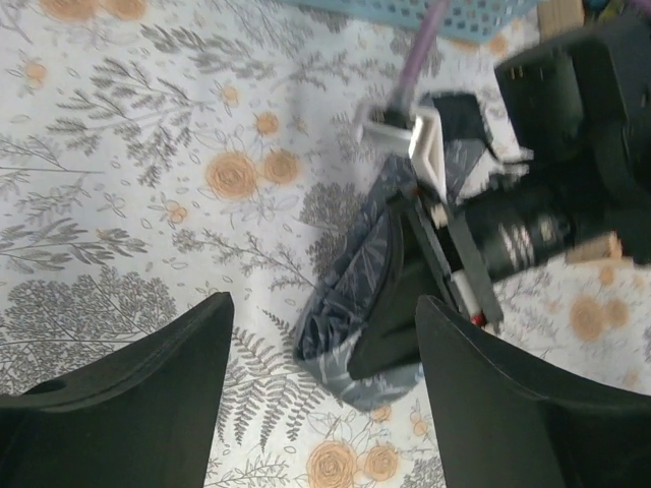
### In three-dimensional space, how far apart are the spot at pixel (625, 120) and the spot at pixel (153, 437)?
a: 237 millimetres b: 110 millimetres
a: 237 millimetres

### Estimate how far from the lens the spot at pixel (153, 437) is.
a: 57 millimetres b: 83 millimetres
b: 83 millimetres

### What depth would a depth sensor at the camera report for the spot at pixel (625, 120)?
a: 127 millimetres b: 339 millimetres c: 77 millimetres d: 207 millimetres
d: 207 millimetres

